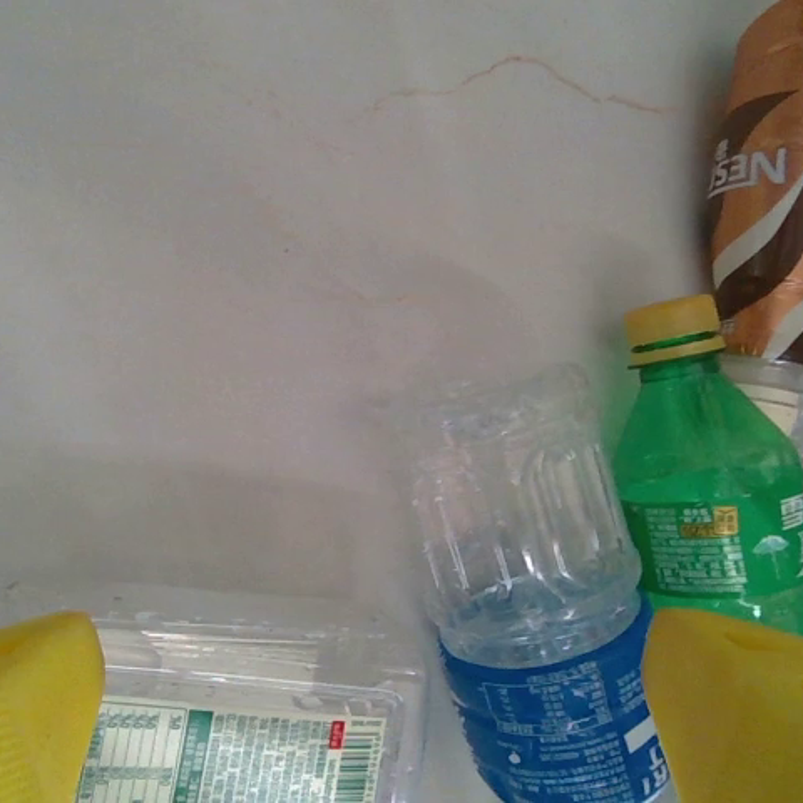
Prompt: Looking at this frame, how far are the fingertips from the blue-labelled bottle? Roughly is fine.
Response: About 90 mm.

